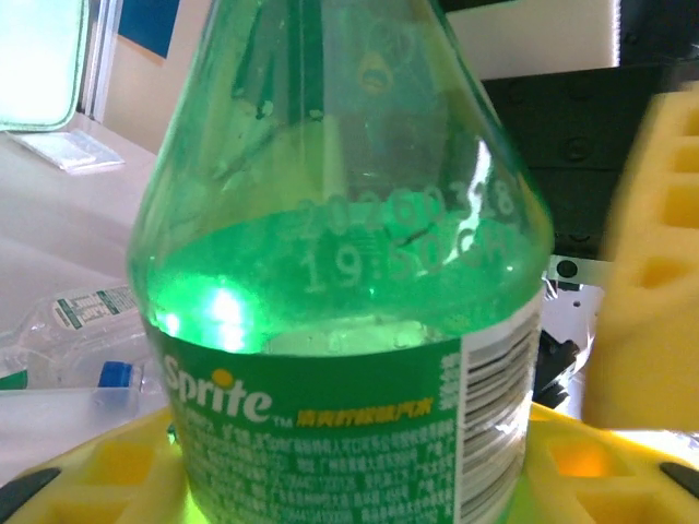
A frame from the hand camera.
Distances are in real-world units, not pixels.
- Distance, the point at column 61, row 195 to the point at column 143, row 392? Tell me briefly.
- approx 33.8 centimetres
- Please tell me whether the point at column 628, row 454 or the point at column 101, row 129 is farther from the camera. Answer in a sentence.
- The point at column 101, row 129 lies farther out.
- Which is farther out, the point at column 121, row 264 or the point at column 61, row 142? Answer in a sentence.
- I think the point at column 61, row 142.
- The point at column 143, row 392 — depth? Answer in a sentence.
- It's about 28.0 centimetres away.
